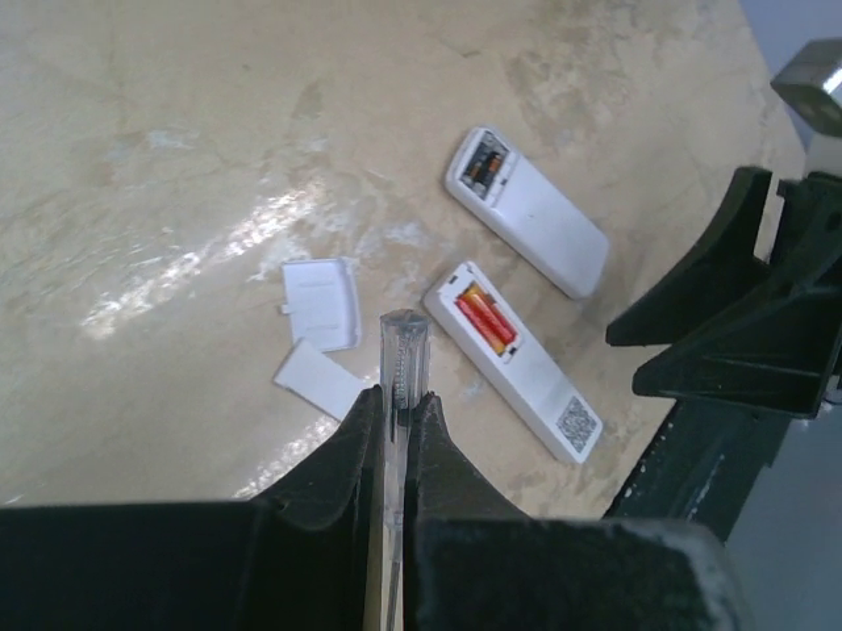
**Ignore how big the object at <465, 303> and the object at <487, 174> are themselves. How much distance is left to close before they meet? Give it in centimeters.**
3.6

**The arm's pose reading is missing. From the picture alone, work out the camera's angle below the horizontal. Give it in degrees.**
59

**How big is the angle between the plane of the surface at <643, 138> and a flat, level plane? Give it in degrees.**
0

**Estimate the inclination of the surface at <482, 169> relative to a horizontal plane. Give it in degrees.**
0

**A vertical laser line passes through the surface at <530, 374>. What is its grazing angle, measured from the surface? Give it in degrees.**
88

